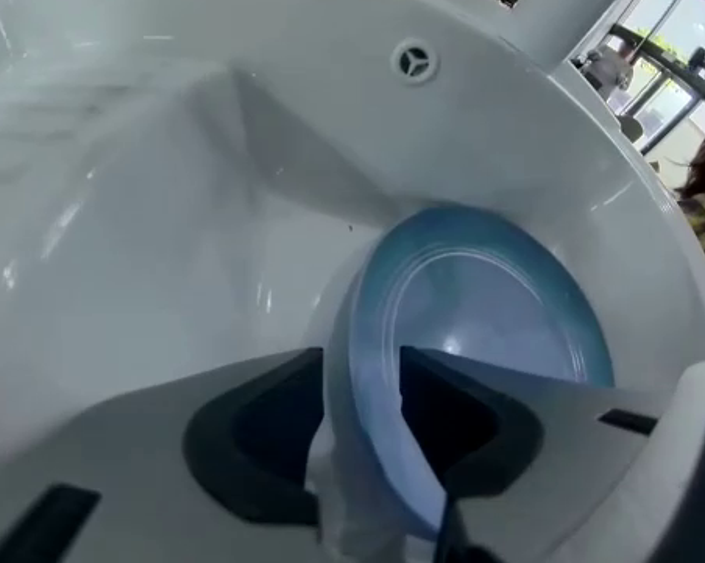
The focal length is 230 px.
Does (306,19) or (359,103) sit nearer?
(306,19)

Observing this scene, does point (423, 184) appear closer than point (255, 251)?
No

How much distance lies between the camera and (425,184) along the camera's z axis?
161 millimetres

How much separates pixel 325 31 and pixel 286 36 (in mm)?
20

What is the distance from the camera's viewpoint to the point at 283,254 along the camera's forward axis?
0.482ft

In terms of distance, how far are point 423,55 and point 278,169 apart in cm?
11.3

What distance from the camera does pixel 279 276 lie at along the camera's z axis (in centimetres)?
14.3

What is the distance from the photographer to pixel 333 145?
13.2 cm

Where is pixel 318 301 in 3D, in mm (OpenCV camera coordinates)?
(-21, 13, 150)

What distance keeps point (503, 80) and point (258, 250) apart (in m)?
0.188

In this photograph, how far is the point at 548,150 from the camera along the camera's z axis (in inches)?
5.35

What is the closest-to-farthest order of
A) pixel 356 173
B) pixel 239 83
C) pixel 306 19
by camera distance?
pixel 306 19 < pixel 239 83 < pixel 356 173

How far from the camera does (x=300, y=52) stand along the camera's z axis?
0.084 meters

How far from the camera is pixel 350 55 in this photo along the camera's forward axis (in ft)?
0.286

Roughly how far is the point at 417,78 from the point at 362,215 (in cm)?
10.2

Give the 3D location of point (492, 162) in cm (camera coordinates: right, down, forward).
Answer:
(10.7, -8.7, 14.6)

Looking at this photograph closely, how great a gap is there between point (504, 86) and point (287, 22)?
0.135 metres

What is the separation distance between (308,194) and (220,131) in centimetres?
7.3

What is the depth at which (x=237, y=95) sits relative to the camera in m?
0.094

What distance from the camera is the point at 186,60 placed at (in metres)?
0.071

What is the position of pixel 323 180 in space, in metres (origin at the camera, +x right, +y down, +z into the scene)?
(-0.020, -0.069, 0.150)

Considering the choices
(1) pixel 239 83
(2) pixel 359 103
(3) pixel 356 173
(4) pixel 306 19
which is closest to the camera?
(4) pixel 306 19

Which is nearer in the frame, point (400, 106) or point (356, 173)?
point (400, 106)
